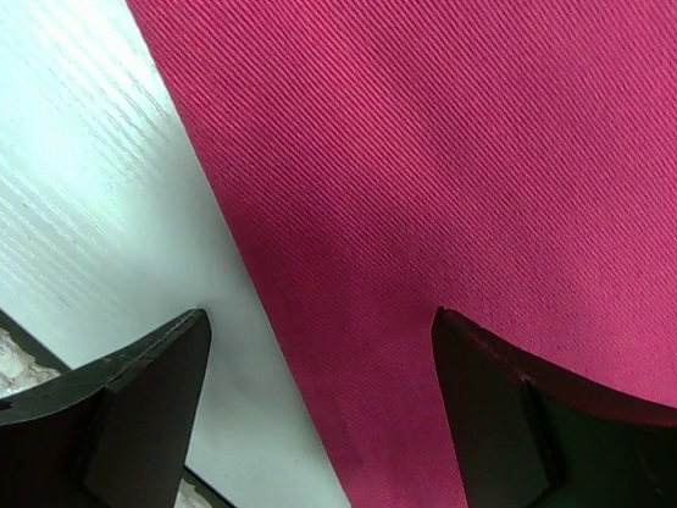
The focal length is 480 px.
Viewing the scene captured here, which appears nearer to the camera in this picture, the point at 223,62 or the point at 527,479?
the point at 527,479

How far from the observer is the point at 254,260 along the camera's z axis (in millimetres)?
141

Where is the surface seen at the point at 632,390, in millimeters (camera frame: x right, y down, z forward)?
(102, 47, 170)

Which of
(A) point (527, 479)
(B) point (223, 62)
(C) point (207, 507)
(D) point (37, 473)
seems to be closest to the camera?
(D) point (37, 473)

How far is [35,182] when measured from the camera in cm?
12.8

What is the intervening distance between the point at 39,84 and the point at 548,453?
13.9 cm

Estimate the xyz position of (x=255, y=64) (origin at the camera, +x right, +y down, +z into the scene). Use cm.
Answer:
(-2.1, -4.8, 12.1)

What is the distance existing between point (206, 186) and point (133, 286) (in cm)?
3.9

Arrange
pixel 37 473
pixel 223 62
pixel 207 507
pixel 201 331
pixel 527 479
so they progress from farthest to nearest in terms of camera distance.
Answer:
pixel 207 507, pixel 201 331, pixel 223 62, pixel 527 479, pixel 37 473

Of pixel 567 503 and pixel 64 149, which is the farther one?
pixel 64 149

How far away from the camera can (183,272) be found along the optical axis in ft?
0.466

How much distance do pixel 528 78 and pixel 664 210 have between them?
0.059 meters

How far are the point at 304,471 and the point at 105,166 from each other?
0.124 metres

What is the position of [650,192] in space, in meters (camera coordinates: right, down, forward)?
(0.090, -0.018, 0.141)

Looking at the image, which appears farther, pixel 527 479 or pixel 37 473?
pixel 527 479

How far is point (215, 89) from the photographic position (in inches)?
4.79

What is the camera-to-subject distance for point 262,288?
5.68 inches

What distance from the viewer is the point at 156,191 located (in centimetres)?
13.3

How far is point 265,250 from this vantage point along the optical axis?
0.458ft

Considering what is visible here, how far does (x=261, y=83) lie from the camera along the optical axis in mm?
122

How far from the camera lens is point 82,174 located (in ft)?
0.422

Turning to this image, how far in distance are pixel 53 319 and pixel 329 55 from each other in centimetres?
11.3

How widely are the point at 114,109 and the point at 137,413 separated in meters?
0.078
